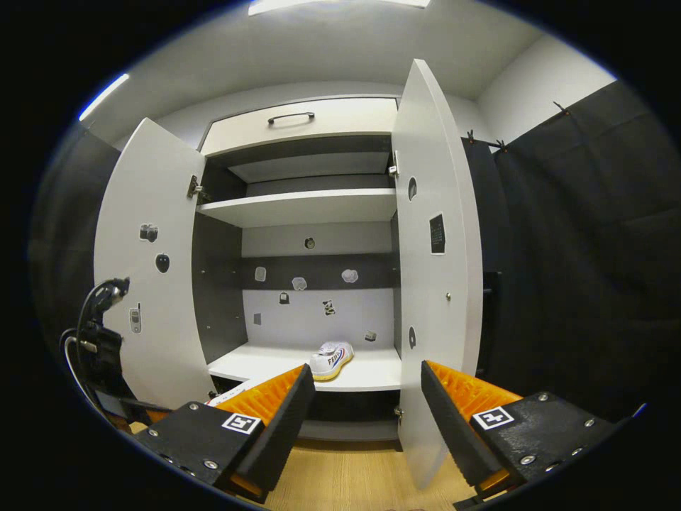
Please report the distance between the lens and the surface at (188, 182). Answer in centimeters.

41.7

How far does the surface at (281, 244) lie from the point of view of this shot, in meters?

0.723

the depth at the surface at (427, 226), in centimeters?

24.3

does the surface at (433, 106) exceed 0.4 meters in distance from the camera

no

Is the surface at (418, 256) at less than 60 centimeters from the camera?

yes

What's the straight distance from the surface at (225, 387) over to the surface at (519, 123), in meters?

2.308

